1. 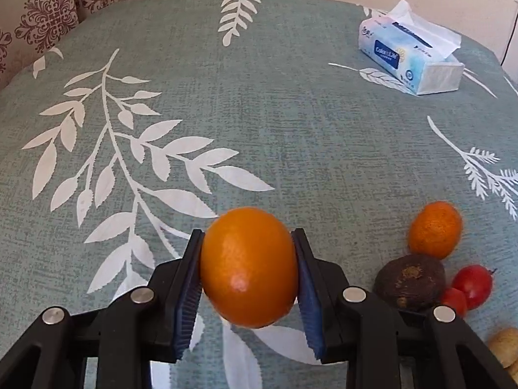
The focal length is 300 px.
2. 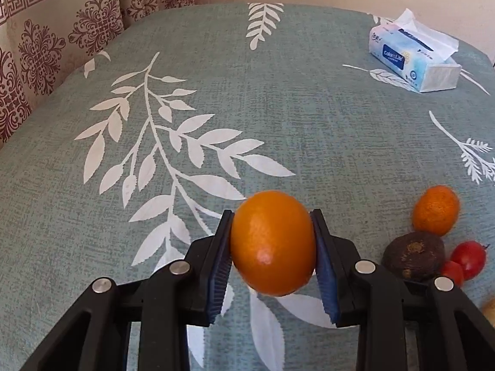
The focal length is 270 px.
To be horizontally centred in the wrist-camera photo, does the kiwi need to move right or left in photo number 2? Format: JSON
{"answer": "left"}

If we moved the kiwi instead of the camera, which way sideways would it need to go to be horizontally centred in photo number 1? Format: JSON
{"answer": "left"}

